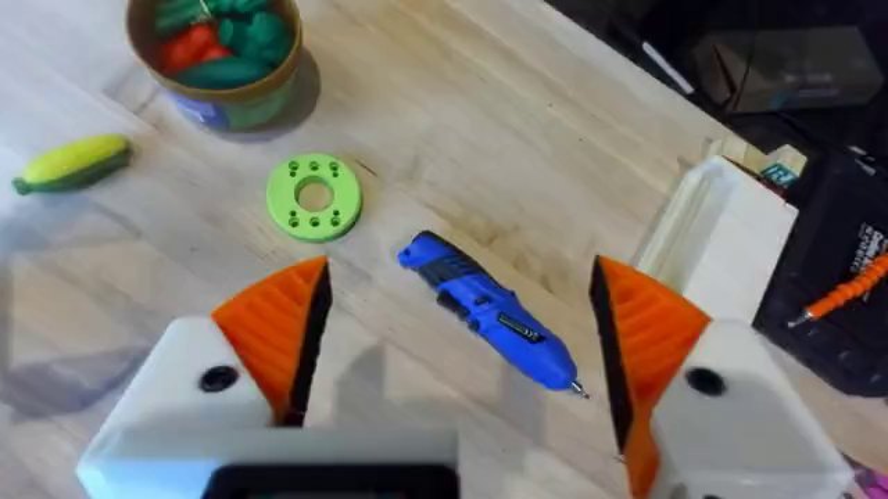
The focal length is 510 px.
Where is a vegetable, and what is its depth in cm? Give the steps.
Location: (72, 164)
Opposite edges: (65, 144), (81, 188)
Size in the image = √((81 - 65)² + (188 - 144)²) = 47 px
True size ≈ 4.1 cm
Depth = focal length · true size / size in the image = 510 · 4.1 / 47 = 44.5 cm
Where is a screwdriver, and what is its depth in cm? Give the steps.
Location: (484, 312)
Opposite edges: (481, 337), (516, 297)
Size in the image = √((516 - 481)² + (337 - 297)²) = 53 px
True size ≈ 5.0 cm
Depth = focal length · true size / size in the image = 510 · 5.0 / 53 = 48.1 cm
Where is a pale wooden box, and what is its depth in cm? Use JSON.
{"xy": [722, 237], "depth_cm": 53.1}
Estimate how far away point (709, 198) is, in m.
0.546
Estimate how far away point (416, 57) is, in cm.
57.5
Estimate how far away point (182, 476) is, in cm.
9.7
